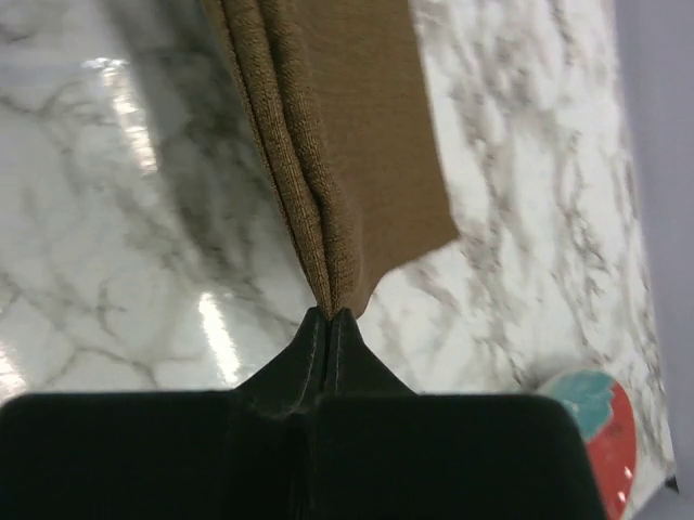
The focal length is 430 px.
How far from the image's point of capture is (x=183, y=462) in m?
0.03

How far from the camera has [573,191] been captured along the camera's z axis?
1.366 feet

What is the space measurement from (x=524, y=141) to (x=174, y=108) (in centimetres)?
29.2

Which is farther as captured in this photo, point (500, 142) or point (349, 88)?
point (500, 142)

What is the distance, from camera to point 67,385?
22.6cm

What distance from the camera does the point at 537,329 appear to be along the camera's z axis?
403 millimetres

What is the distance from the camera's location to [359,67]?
27.4 centimetres

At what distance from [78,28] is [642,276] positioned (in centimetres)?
56.5

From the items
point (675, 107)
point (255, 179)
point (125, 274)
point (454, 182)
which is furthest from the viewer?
point (675, 107)

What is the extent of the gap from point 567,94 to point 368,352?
1.337ft

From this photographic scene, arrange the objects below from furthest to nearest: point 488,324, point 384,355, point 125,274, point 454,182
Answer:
point 488,324, point 454,182, point 384,355, point 125,274

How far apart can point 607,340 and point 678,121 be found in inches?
9.31

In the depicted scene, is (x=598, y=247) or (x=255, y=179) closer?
(x=255, y=179)

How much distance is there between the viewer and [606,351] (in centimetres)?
46.1

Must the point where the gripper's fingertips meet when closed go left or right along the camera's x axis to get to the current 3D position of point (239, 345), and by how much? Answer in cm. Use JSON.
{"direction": "left", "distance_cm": 6.4}

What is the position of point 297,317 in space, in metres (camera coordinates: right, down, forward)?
(-0.035, 0.037, 0.287)

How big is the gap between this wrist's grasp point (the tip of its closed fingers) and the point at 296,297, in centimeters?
13.9

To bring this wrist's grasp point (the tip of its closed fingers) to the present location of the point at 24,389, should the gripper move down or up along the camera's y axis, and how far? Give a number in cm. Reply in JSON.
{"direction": "down", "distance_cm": 4.6}

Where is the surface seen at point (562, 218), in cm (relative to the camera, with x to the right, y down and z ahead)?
(20.6, -4.3, 41.1)

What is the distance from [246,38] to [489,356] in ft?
1.04

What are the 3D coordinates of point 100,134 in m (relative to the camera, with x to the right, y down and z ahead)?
(-0.134, -0.068, 0.226)

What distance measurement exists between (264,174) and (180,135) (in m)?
0.05

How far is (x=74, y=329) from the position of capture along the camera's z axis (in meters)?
0.23

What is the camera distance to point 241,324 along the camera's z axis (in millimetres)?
269

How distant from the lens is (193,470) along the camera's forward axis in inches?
1.22

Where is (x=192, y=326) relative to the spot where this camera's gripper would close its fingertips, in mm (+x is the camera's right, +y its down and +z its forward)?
(-88, 19, 106)

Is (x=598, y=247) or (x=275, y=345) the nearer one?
(x=275, y=345)
